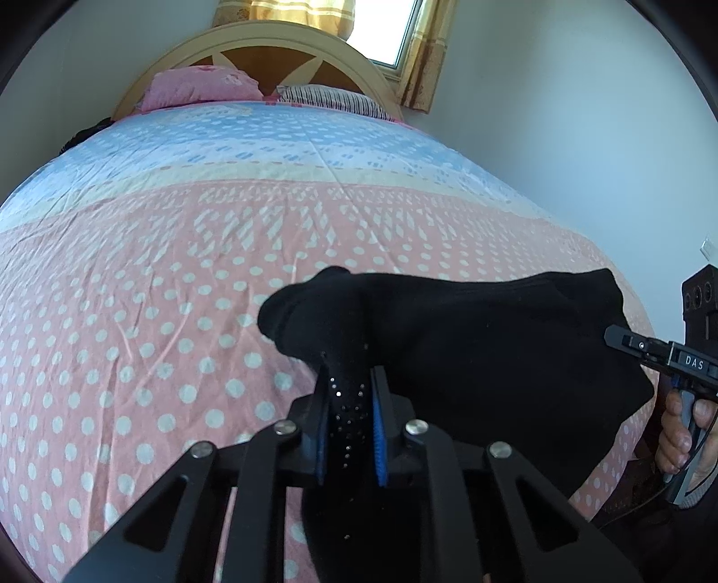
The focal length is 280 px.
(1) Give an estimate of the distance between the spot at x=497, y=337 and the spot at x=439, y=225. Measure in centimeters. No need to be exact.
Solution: 20
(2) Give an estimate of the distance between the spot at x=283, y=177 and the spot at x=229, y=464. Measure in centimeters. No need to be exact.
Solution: 33
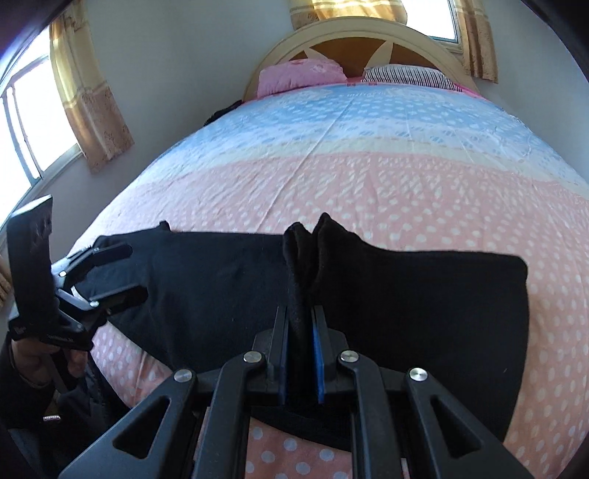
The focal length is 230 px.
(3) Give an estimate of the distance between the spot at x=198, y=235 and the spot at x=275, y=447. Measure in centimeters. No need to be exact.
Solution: 25
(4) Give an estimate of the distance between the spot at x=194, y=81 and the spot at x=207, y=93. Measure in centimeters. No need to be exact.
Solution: 21
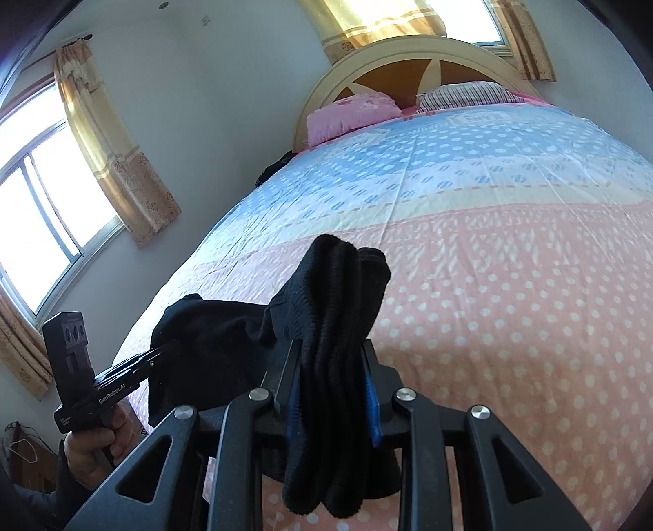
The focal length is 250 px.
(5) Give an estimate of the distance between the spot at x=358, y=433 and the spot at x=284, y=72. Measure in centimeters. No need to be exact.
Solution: 218
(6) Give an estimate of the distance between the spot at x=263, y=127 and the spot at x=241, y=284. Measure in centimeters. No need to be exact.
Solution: 195
